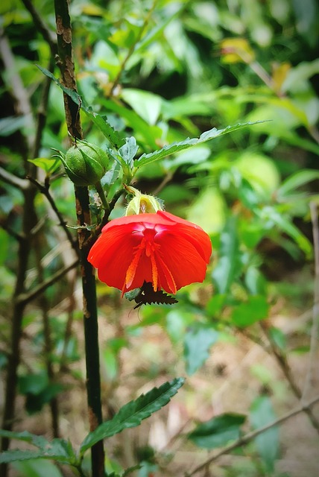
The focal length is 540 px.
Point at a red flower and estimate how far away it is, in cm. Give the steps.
Position in the image: (150, 252)
Edges: (89, 253), (210, 250)
Size in the image = √((210 − 89)² + (253 − 250)²) = 121 px
Physical size ≈ 5.3 cm
Depth = focal length × physical size ÷ size in the image = 540 × 5.3 ÷ 121 = 23.7 cm
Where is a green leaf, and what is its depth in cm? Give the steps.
Position in the image: (186, 144)
Edges: (134, 162), (258, 122)
Size in the image = √((258 − 134)² + (162 − 122)²) = 130 px
Physical size ≈ 5.1 cm
Depth = focal length × physical size ÷ size in the image = 540 × 5.1 ÷ 130 = 21.2 cm
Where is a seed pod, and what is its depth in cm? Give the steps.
Position in the image: (85, 163)
Edges: (59, 156), (106, 168)
Size in the image = √((106 − 59)² + (168 − 156)²) = 49 px
Physical size ≈ 1.9 cm
Depth = focal length × physical size ÷ size in the image = 540 × 1.9 ÷ 49 = 20.9 cm
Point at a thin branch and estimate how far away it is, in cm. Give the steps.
Position in the image: (57, 212)
Edges: (31, 177), (78, 256)
Size in the image = √((78 − 31)² + (256 − 177)²) = 92 px
Physical size ≈ 4.2 cm
Depth = focal length × physical size ÷ size in the image = 540 × 4.2 ÷ 92 = 24.7 cm
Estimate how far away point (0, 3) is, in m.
0.38
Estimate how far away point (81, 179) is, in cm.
21.0
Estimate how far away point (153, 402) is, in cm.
24.1
